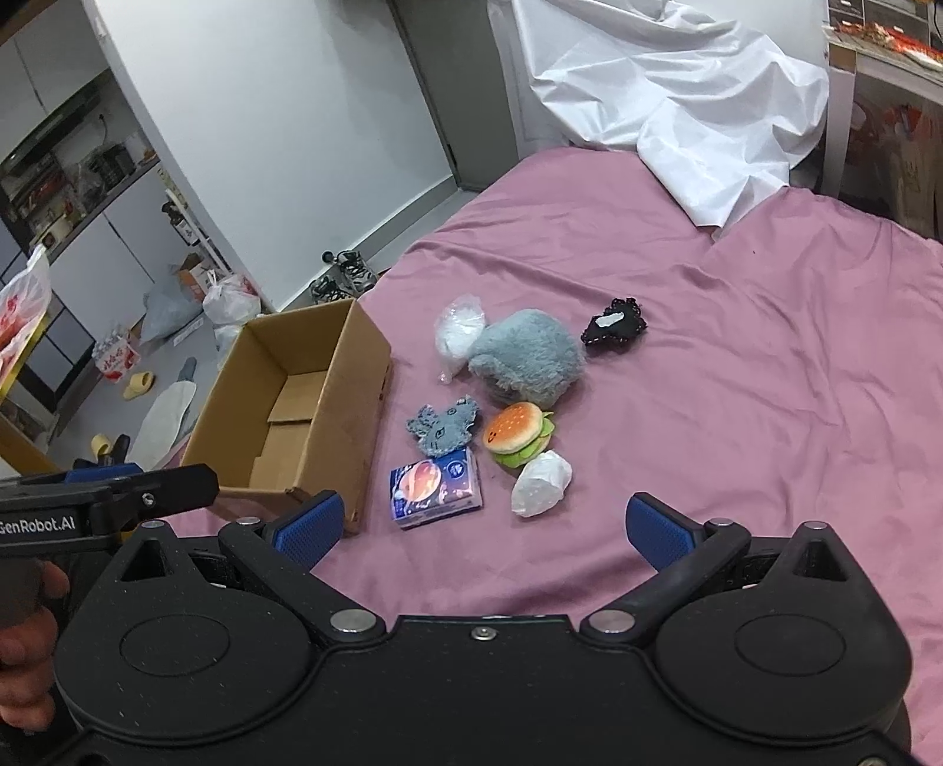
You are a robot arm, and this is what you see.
Is the burger plush seen at <518, 435> too wide for the fingers, given they open to 2.4 cm? (Y/N)
Y.
in the photo, does the blue tissue pack seen at <435, 486> have to go down or up to get to the grey plush seen at <527, 357>?
Up.
Relative to the white wad seen at <541, 484>, where is the grey plush seen at <527, 357> along the camera's left/right, up/down and forward/back axes? No need to be exact.
1 cm left, then 8 cm up, then 4 cm forward.
Given a 2 cm finger opening, is the white wad seen at <541, 484> narrow enough? (Y/N)
N.
Measured from the camera's view, what's the offset of the burger plush seen at <518, 435> from the white wad seen at <541, 484> in left/right, up/down and forward/back? No need to be exact.
1 cm left, then 3 cm up, then 3 cm forward.
